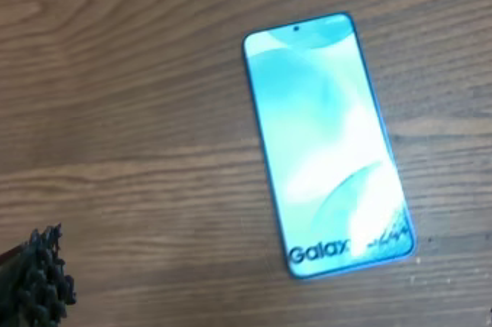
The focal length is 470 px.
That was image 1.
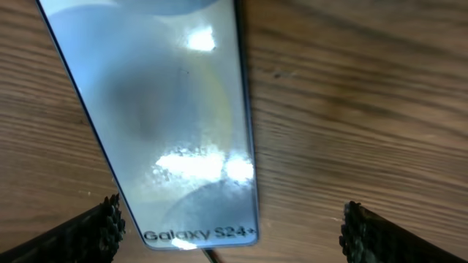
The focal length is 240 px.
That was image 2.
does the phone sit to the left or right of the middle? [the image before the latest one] right
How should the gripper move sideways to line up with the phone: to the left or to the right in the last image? left
